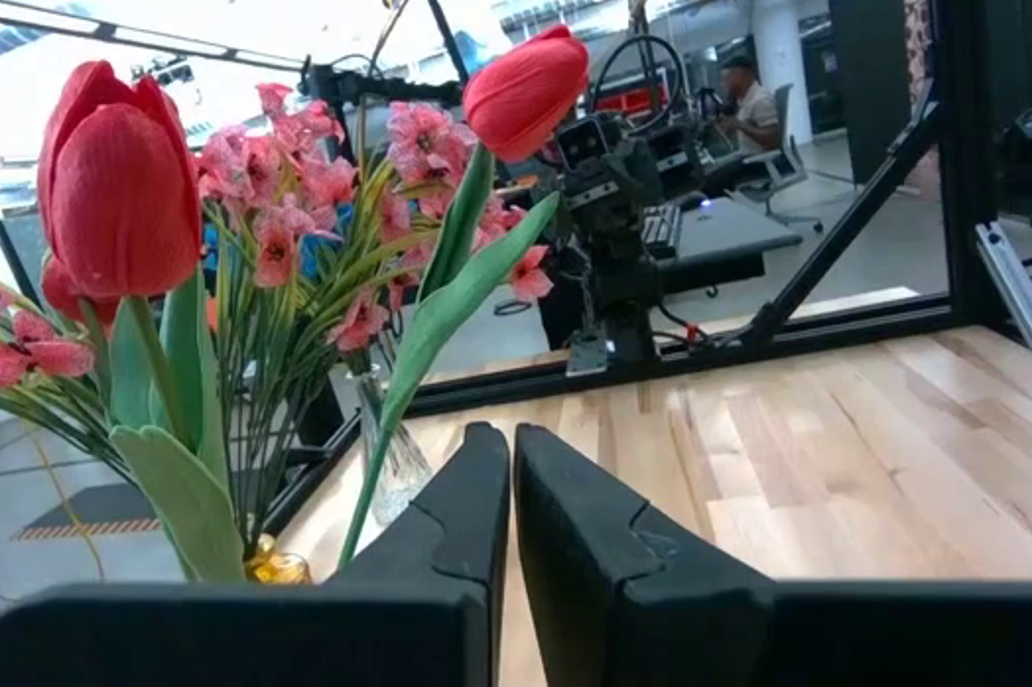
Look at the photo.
Operator: I need the actual distance from the red tulip at [117, 187] to the green leaf at [186, 497], not the on-screen one.
(A) 17.1 centimetres
(B) 11.4 centimetres
(C) 5.1 centimetres
(D) 7.6 centimetres
Robot: D
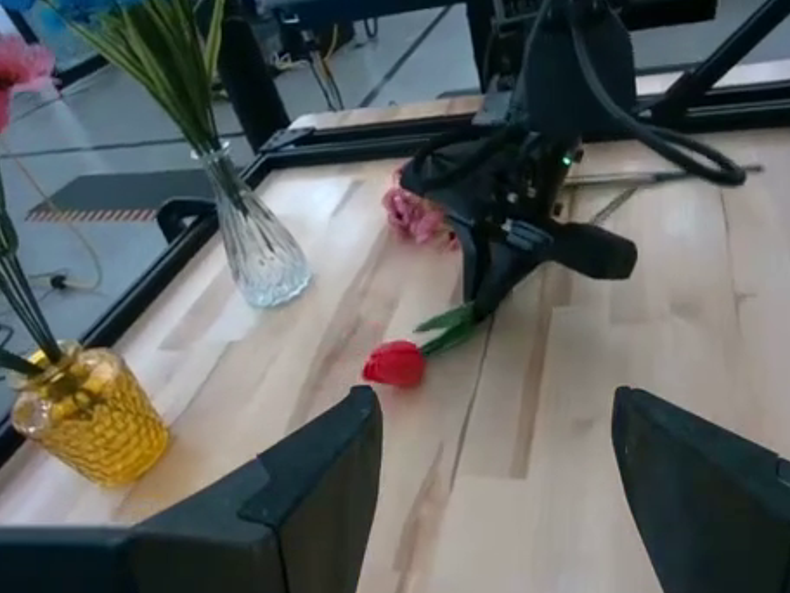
Operator: I need the actual distance from the yellow vase at [84, 411] to the red flower at [395, 366], not the on-screen one.
(A) 20.1 centimetres
(B) 62.2 centimetres
(C) 42.6 centimetres
(D) 29.2 centimetres
Robot: A
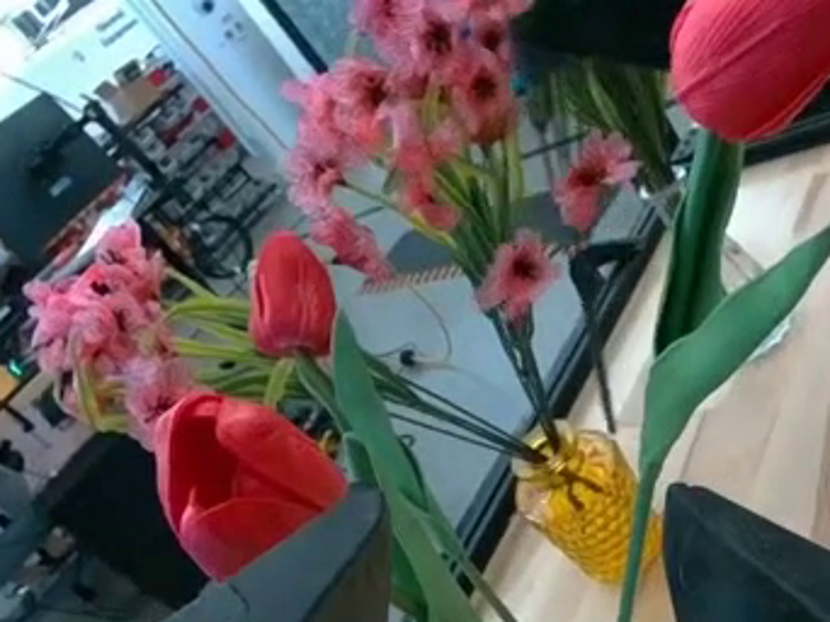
Operator: I need the actual distance from the red tulip at [248, 477] to the red flower at [292, 285], not the on-screen one.
(A) 15.1 centimetres
(B) 23.0 centimetres
(C) 35.0 centimetres
Robot: A
